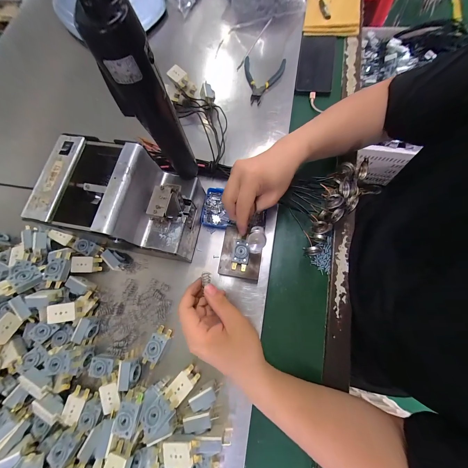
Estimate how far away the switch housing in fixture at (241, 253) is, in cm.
32.1
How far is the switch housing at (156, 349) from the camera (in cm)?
31.7
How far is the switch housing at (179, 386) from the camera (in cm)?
29.7
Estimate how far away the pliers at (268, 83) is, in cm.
43.4
